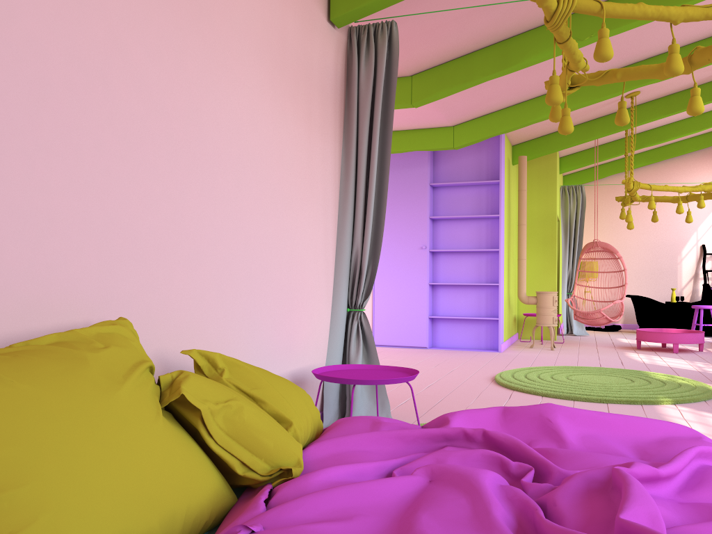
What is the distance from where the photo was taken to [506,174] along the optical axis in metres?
8.89

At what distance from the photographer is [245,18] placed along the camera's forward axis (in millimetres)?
3070

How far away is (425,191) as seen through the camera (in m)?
8.74

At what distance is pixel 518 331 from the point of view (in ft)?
34.2

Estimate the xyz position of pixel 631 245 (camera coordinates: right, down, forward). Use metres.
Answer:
(5.73, -0.59, 12.81)

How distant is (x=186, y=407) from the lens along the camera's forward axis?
1.81 m

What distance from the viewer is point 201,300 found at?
2735 mm

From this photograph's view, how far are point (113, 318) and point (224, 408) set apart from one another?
2.12 ft

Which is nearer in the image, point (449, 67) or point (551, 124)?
point (449, 67)

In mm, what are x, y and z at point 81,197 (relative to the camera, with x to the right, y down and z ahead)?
(-925, -260, 2080)

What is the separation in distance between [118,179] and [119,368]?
2.83 ft

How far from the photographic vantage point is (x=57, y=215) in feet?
6.51

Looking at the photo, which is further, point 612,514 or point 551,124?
point 551,124

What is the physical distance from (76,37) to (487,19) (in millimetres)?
3931

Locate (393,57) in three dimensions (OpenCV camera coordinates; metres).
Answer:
(0.26, -1.49, 4.24)

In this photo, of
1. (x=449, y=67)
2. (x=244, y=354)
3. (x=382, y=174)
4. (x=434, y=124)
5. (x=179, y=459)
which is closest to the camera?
(x=179, y=459)

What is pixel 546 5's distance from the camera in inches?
128

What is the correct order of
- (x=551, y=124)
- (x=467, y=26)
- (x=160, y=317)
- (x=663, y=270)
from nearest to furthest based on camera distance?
(x=160, y=317)
(x=467, y=26)
(x=551, y=124)
(x=663, y=270)

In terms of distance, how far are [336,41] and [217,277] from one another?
216 cm

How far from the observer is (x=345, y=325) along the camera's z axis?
13.8 feet

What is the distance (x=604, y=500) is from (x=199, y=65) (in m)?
2.30

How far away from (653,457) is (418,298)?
666 cm

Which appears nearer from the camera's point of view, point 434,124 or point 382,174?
point 382,174
